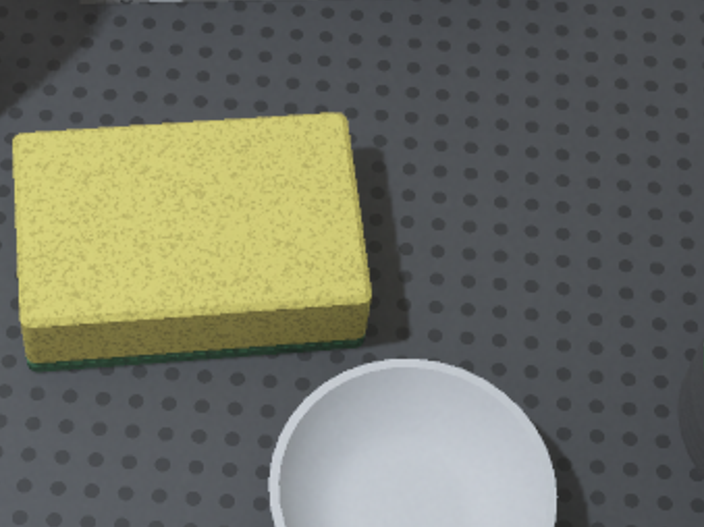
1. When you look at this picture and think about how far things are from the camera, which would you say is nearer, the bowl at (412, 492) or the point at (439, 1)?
The bowl at (412, 492).
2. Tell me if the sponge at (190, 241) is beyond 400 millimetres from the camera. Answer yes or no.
Yes.
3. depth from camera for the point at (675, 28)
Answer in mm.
Approximately 752 millimetres.
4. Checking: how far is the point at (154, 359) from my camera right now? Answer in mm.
Approximately 668 millimetres.
